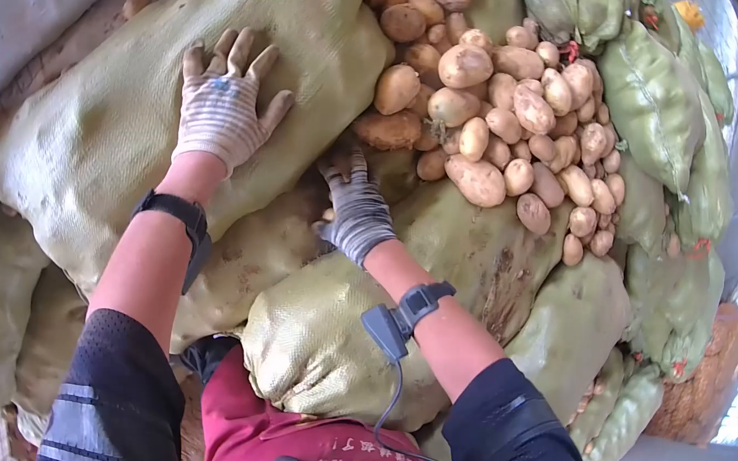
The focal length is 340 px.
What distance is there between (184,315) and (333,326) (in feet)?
0.881

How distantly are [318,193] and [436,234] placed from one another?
0.187m

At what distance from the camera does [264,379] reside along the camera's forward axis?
0.433 m

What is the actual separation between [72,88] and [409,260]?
47.0cm

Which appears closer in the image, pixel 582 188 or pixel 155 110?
pixel 155 110

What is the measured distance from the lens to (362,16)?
418 millimetres

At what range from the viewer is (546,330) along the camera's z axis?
57.1cm

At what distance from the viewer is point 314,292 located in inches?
18.10

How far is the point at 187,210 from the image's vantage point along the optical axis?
9.67 inches

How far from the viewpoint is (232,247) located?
1.594 feet

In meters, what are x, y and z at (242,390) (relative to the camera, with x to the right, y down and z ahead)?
(-0.190, 0.259, 0.464)

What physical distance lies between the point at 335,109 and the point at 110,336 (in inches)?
13.67

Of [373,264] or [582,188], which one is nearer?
[373,264]

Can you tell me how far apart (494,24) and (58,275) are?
102.2 centimetres

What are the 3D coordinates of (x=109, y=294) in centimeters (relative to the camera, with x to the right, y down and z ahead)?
(-16.4, 4.6, 16.6)

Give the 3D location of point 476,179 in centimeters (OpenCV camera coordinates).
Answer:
(16.8, -7.5, 49.7)

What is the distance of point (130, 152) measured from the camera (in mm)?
291

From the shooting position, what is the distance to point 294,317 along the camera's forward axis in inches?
17.48

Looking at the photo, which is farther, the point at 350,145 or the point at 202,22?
the point at 350,145

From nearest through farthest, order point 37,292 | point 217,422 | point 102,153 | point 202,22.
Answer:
point 102,153 < point 202,22 < point 217,422 < point 37,292

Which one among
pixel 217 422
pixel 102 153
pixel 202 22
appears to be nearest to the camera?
pixel 102 153

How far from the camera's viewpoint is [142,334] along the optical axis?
0.161 m

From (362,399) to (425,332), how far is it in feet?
0.504
